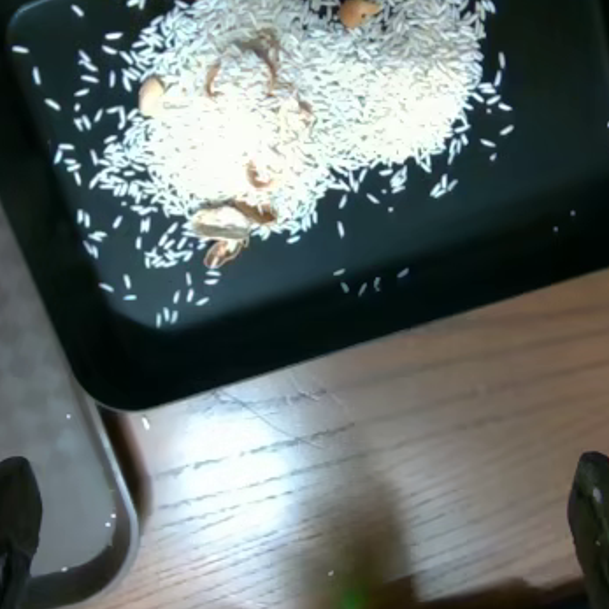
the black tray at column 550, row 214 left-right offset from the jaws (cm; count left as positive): -12
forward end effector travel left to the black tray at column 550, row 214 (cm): 18
